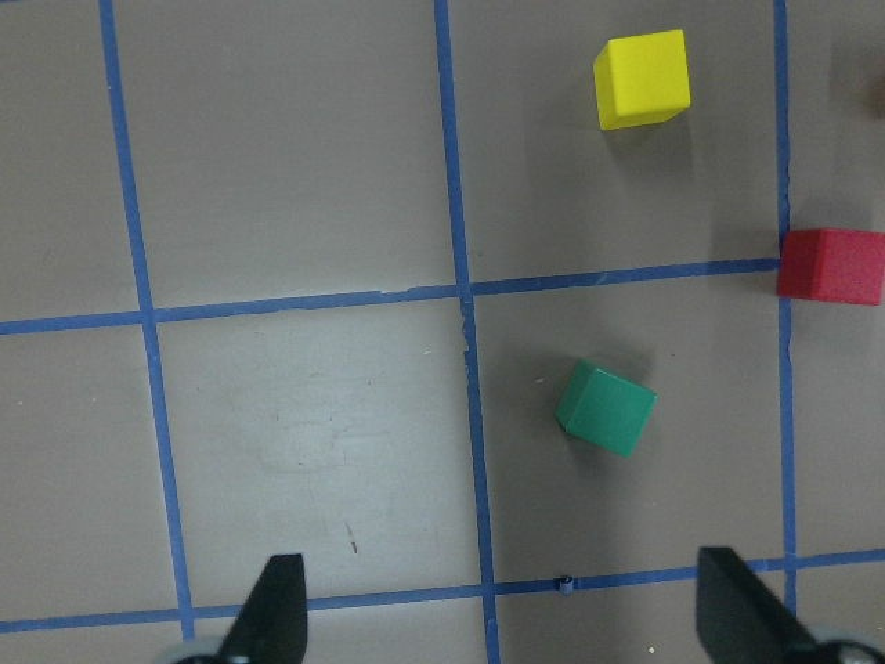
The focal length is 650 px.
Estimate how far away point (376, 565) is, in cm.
51.3
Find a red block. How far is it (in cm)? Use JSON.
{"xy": [827, 263], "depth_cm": 43.4}
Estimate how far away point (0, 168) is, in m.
0.466
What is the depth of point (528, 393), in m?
0.494
